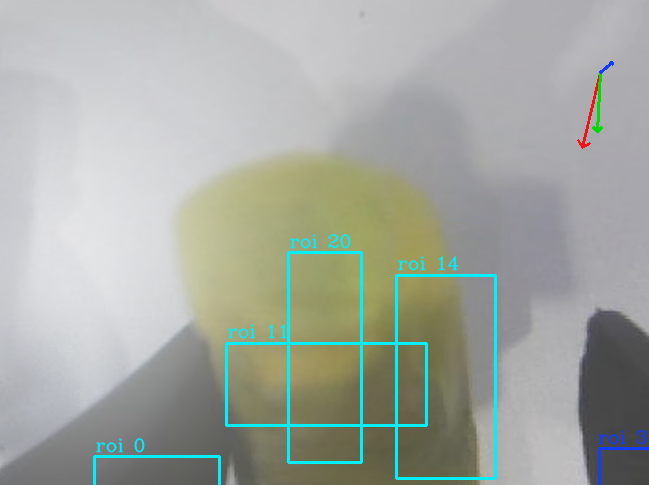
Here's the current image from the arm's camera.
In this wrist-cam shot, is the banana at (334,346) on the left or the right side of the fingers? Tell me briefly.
Looks like left.

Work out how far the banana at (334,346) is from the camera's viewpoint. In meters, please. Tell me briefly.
It's roughly 0.102 meters from the lens.

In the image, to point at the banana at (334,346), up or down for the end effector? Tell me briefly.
Shift up, then it points at the banana at (334,346).

